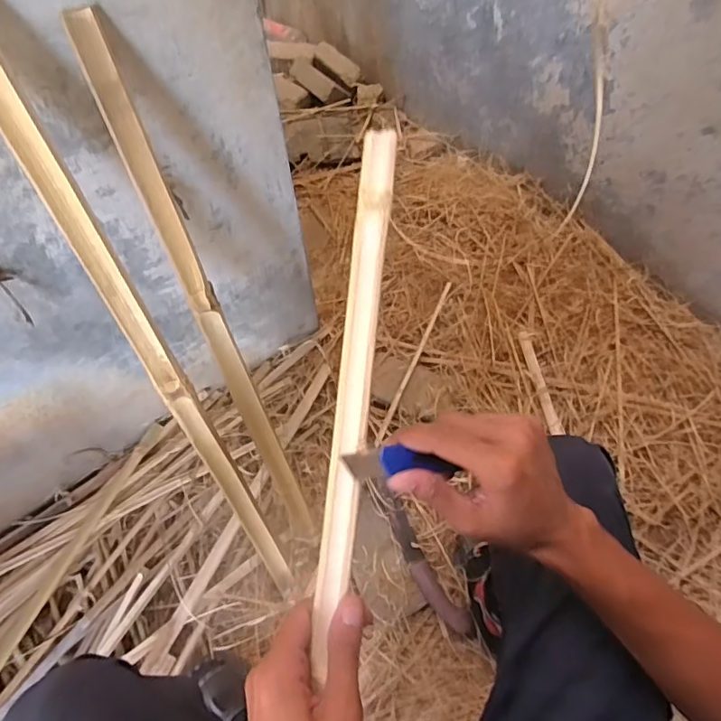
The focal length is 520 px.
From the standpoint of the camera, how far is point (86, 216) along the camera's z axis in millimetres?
552

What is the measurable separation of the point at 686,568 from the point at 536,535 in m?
0.718

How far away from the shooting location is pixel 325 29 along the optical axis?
5.711 ft

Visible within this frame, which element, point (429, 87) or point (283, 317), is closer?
point (283, 317)

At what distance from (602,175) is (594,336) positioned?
14.85 inches

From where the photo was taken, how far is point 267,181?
801 millimetres

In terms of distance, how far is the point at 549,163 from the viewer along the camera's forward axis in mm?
1230

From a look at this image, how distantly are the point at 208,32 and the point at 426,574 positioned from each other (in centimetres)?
83.2

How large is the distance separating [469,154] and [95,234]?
1142 millimetres

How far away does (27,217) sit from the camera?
0.626m

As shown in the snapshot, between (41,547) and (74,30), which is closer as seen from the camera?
(74,30)

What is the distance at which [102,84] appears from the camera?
539 millimetres

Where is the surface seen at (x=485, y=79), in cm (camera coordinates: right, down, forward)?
(30.7, -69.1, 128.0)

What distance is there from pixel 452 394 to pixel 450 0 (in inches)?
37.49

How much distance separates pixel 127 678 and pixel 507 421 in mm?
386

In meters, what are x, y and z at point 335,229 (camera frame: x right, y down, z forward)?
(-0.066, -0.346, 1.381)

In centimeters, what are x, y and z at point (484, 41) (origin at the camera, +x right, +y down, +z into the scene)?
(29.2, -75.0, 122.4)

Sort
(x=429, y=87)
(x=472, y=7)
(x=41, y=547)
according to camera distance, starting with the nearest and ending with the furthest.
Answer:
(x=41, y=547) → (x=472, y=7) → (x=429, y=87)

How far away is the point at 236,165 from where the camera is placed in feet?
2.471

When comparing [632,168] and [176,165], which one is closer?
[176,165]

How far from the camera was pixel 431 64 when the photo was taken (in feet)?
4.639

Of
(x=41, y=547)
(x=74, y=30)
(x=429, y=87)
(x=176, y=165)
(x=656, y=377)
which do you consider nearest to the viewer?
(x=74, y=30)

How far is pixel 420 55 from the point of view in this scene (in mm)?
1435
